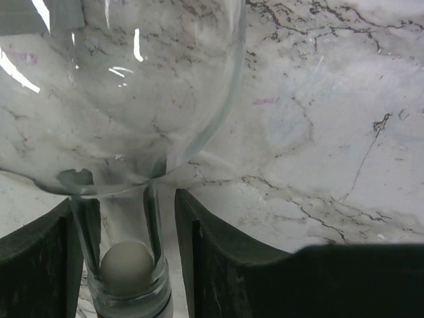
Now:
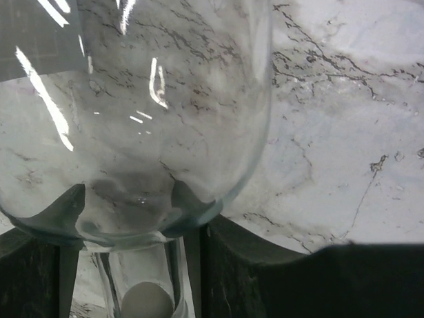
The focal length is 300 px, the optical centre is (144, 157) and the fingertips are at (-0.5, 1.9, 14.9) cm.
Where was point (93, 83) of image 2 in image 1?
[88, 42]
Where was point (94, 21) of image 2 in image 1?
out of view
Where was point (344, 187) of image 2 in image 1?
[345, 147]
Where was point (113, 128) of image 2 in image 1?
[107, 84]
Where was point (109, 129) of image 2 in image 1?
[103, 85]
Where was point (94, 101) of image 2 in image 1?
[88, 59]
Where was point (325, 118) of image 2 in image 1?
[327, 75]
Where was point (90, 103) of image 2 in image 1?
[85, 61]
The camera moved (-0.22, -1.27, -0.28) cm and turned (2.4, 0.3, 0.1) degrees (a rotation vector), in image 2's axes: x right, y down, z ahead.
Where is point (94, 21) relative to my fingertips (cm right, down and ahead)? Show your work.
Same point in image 1: out of view, so can't triangulate
Depth by eye ≈ 13.2 cm
Right of the camera = (x - centre x) · depth / focal length = (94 - 144) · 13.2 / 300 = -2.2 cm
Down from the camera = (y - centre y) · depth / focal length = (21 - 157) · 13.2 / 300 = -6.0 cm
From the fingertips = (right, down, depth) - fingertips = (-2.2, -6.0, 13.2) - (-0.5, 1.9, 14.9) = (-1.7, -7.9, -1.7) cm
Between the fingers? no
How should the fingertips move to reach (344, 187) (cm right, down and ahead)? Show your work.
Same point in image 1: (345, 147)
Lens distortion: small
With the camera's turn undone = (345, 147) rotated by (-2.4, -0.3, -0.1) degrees = (343, 159)
Disparity in y = 159 - 187 = -28 px
Pixels from centre = 159 - 157 = 2 px
Depth = (focal length · move down - pixels from centre · move ahead) / disparity = (300 · (-1.27) - 2 · (-0.28)) / (-28) = (-381 - (-0.56)) / (-28) = -380.44 / (-28) = 13.6 cm
Right of the camera = (x - centre x) · depth / focal length = (344 - 144) · 13.6 / 300 = 9.1 cm
Down from the camera = (y - centre y) · depth / focal length = (187 - 157) · 13.6 / 300 = 1.4 cm
From the fingertips = (right, down, depth) - fingertips = (9.1, 1.4, 13.6) - (-0.5, 1.9, 14.9) = (9.6, -0.5, -1.3) cm
Between the fingers? no
